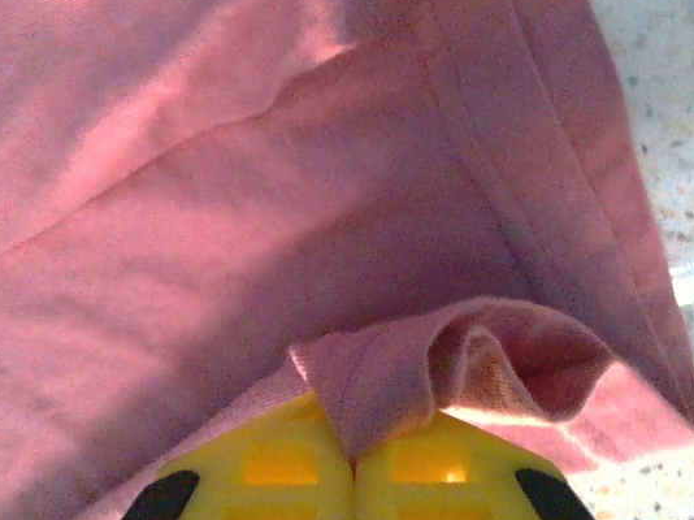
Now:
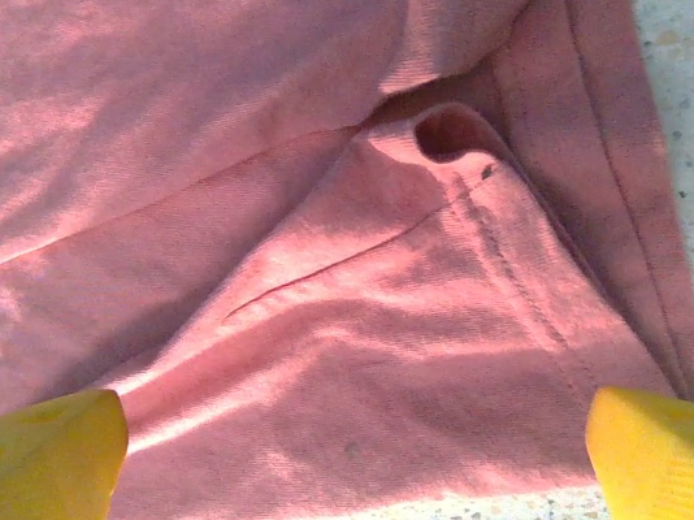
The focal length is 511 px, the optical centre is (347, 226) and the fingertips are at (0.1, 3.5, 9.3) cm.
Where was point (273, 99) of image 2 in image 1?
[157, 94]
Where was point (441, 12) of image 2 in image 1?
out of view
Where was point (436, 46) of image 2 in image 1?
[336, 9]
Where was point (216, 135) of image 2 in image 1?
[97, 145]
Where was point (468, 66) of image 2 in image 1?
[380, 32]
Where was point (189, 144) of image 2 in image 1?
[67, 159]
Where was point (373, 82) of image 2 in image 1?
[272, 61]
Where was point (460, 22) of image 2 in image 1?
out of view
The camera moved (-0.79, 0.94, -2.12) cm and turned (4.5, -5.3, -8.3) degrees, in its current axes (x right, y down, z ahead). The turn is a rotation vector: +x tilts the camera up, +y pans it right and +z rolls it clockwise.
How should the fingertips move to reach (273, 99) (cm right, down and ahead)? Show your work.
Match in image 1: (157, 94)
Lens distortion: small
Without the rotation = (157, 94) rotated by (-4.5, 5.3, 8.3) degrees = (229, 118)
Disparity in x = 229 - 273 = -44 px
Pixels from centre = 229 - 347 = -118 px
Depth = (focal length · move right - pixels from centre · move ahead) / disparity = (511 · (-0.79) - (-118) · (-2.12)) / (-44) = (-403.69 - 250.16) / (-44) = -653.85 / (-44) = 14.9 cm
Right of the camera = (x - centre x) · depth / focal length = (273 - 347) · 14.9 / 511 = -2.2 cm
Down from the camera = (y - centre y) · depth / focal length = (99 - 226) · 14.9 / 511 = -3.7 cm
Offset = (right, down, depth) - fingertips = (-2.2, -3.7, 14.9) - (0.1, 3.5, 9.3) = (-2.3, -7.2, 5.6) cm
Between the fingers? no
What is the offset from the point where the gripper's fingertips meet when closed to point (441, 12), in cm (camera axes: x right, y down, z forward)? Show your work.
Match in image 1: out of view, so can't triangulate
Depth ≈ 10.6 cm
Right of the camera = (x - centre x) · depth / focal length = (441 - 347) · 10.6 / 511 = 1.9 cm
Down from the camera = (y - centre y) · depth / focal length = (12 - 226) · 10.6 / 511 = -4.4 cm
Offset = (right, down, depth) - fingertips = (1.9, -4.4, 10.6) - (0.1, 3.5, 9.3) = (1.8, -7.9, 1.3) cm
Between the fingers? no
